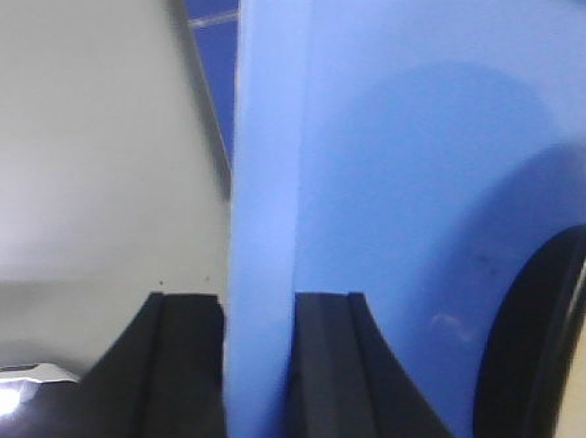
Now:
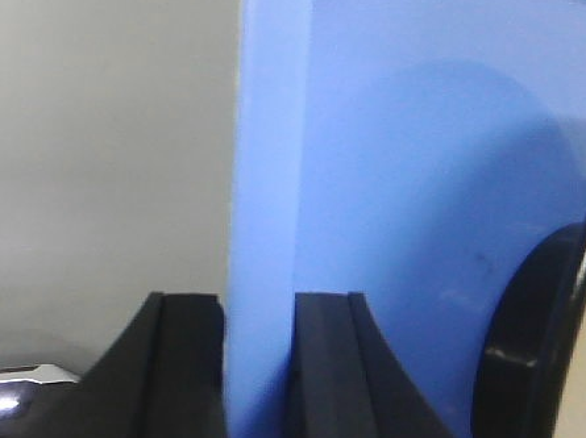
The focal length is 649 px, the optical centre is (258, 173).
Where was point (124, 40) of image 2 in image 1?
out of view
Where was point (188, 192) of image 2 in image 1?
[25, 40]
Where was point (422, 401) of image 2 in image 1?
on the gripper
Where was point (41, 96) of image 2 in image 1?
out of view
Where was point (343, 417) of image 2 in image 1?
on the gripper
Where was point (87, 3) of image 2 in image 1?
out of view
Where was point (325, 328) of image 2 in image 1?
on the gripper
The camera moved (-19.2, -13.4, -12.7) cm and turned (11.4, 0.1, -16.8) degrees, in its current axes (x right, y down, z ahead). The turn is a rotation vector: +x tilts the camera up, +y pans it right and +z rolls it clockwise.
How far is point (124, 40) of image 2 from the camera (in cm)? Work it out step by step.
In image 1: out of view, so can't triangulate
Estimated depth ≈ 110.4 cm
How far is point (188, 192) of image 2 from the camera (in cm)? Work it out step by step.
In image 1: (25, 40)
Lens distortion: small
Without the rotation = (25, 40) rotated by (-11.4, -0.1, 16.8) degrees = (59, 110)
Shift in x = 59 - 188 = -129 px
Pixels from centre = 59 - 258 = -199 px
Depth = (focal length * move right - pixels from centre * move ahead) / shift = (649 * (-19.2) - (-199) * (-12.7)) / (-129) = (-12460.8 - 2527.3) / (-129) = -14988.1 / (-129) = 116.2 cm
